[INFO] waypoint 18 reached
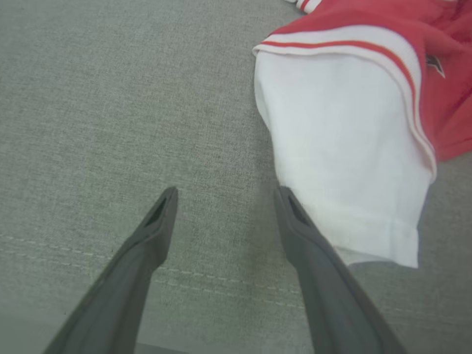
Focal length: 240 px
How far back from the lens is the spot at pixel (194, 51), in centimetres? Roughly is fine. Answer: 18 cm
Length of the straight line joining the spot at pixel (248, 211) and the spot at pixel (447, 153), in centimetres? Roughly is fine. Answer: 14 cm
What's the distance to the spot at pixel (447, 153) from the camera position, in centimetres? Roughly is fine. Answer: 16 cm
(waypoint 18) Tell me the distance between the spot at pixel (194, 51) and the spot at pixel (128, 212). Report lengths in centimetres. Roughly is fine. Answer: 13 cm
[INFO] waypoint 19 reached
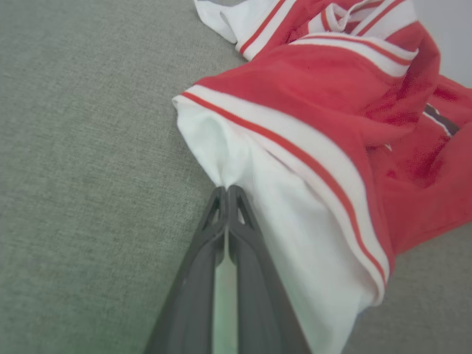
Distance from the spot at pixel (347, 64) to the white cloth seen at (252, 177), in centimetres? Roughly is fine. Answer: 10 cm
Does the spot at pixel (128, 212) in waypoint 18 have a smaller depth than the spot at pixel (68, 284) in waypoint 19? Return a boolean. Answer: false
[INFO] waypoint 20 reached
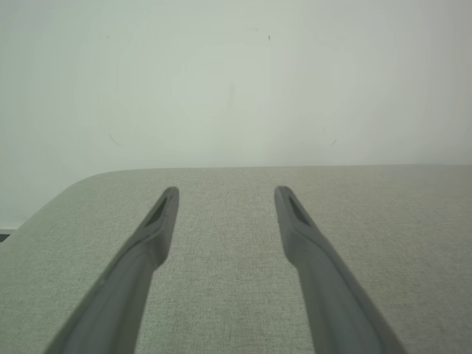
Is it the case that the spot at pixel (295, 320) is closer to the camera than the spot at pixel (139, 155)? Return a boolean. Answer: true
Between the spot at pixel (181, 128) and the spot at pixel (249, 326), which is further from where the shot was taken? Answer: the spot at pixel (181, 128)
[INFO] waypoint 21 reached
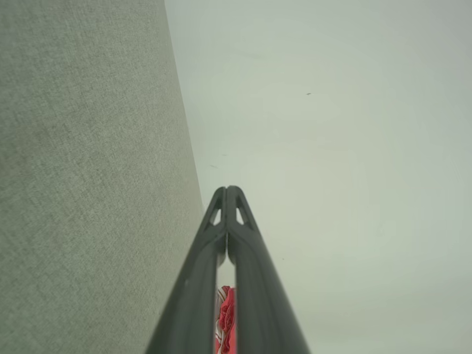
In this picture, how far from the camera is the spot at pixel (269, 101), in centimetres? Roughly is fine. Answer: 51 cm
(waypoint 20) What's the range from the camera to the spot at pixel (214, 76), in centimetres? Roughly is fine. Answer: 59 cm
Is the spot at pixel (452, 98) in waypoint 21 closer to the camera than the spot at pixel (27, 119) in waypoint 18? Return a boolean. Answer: false
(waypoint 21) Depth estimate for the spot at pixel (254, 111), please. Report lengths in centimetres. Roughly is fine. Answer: 51 cm
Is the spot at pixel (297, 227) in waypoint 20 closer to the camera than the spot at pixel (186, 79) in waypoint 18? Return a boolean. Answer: true
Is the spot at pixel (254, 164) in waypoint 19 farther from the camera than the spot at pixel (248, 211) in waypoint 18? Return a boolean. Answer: false
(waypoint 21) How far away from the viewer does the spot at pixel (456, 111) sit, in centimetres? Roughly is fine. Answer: 48 cm
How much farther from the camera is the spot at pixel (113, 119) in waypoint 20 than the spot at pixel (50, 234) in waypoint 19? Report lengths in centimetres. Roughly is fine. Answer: 53 cm
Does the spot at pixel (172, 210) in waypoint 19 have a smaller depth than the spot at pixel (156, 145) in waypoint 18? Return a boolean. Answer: true
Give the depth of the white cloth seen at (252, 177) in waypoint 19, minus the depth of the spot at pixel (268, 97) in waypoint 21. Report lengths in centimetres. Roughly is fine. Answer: -39 cm
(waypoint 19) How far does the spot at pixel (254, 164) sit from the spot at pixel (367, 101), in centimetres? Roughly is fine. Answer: 9 cm
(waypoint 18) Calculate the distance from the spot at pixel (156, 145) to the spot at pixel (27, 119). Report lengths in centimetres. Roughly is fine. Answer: 8 cm
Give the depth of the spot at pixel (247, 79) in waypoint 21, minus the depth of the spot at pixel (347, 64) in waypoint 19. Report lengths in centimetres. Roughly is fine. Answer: 34 cm
